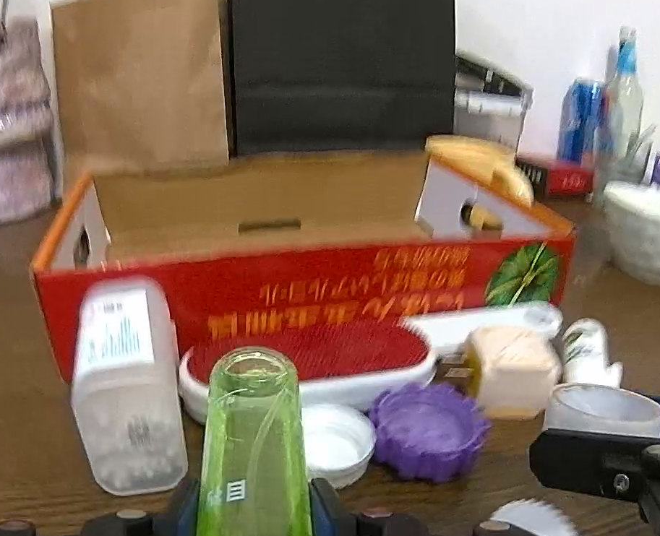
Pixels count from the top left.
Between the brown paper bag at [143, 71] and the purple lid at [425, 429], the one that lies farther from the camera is the brown paper bag.
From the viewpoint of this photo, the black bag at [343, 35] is 0.57 m away.
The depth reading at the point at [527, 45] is 0.72 m.
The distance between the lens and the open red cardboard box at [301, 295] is 0.29 m.
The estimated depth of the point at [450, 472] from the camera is 0.22 m.
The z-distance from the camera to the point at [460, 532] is 0.20 m.
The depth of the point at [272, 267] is 0.28 m.
